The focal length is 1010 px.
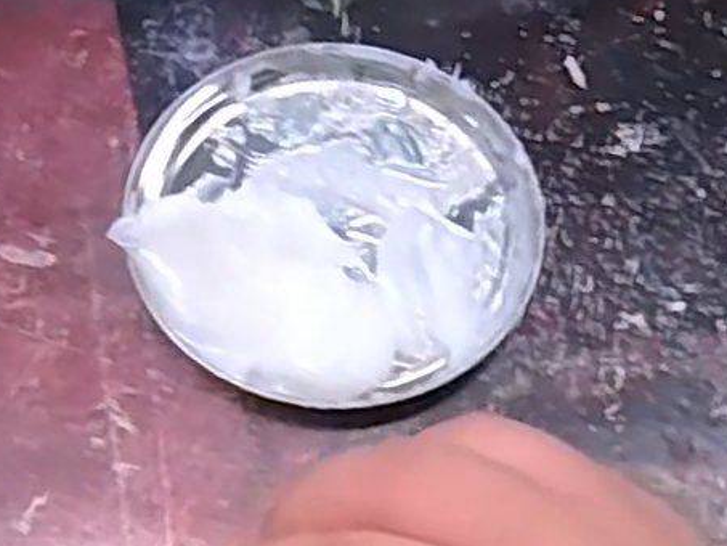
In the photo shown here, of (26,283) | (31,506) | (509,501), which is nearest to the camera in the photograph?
(509,501)

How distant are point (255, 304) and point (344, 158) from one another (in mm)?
73

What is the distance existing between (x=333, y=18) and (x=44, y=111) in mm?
109

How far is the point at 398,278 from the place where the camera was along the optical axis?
1.030 ft

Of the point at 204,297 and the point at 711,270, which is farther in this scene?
the point at 711,270

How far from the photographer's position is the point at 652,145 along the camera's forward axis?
353mm

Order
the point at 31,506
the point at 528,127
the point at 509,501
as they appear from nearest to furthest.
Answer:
the point at 509,501 → the point at 31,506 → the point at 528,127

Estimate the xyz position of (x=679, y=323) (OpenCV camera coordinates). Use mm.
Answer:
(98, 15, 321)

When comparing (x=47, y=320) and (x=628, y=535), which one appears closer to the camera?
(x=628, y=535)

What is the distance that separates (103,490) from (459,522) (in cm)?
15.4

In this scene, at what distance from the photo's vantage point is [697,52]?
1.223 feet

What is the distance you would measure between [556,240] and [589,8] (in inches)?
4.05

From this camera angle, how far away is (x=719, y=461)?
30.1cm

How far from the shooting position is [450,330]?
0.312 metres

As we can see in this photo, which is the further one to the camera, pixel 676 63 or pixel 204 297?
pixel 676 63

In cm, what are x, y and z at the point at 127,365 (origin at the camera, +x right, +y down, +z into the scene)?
(-7.0, 2.7, 30.1)

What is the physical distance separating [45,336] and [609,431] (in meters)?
0.170

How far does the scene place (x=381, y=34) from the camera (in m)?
0.368

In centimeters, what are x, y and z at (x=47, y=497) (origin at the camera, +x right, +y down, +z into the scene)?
(-8.8, 6.2, 28.2)

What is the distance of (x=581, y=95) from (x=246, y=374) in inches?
6.31

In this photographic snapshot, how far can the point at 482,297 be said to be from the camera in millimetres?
319

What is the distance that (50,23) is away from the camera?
1.173ft

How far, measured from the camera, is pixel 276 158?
33.9cm
